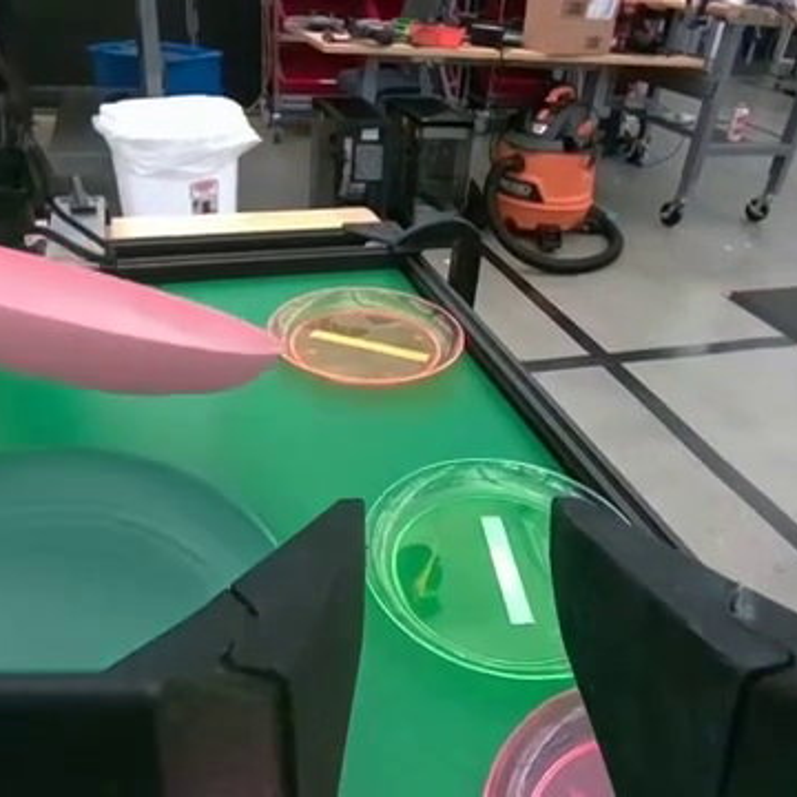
The small pink plate at pixel [36, 317] lies, in relation to the small green plate at pixel [459, 521], on the left side of it in the image.
the depth move for the small green plate at pixel [459, 521] to reach the small pink plate at pixel [36, 317], relative to the camera, is closer
